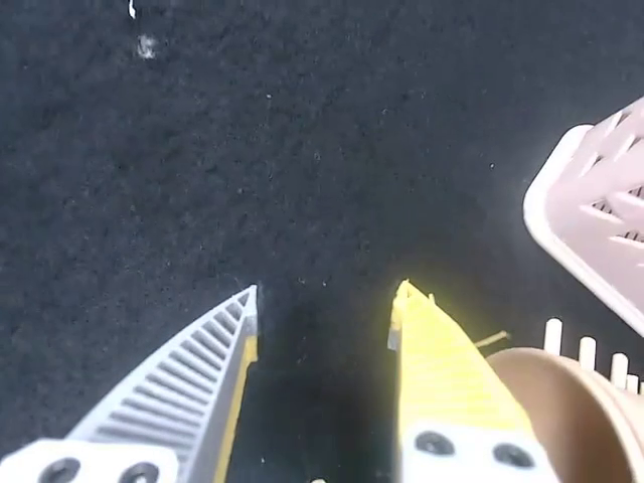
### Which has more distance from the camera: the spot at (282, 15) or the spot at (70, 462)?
spot at (282, 15)

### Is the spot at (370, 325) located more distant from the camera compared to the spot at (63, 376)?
yes

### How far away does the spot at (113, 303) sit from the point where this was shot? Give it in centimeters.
14.6

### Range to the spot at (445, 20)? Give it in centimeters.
21.1

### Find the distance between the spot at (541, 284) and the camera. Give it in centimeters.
18.5

